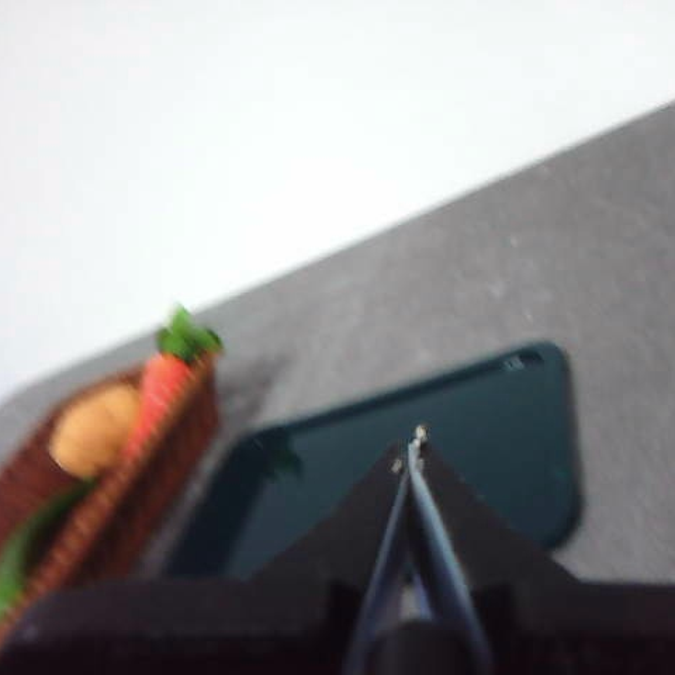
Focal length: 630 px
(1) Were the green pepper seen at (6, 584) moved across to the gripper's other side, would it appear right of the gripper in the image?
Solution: Yes.
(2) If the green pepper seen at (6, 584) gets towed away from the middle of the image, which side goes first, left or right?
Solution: Left.
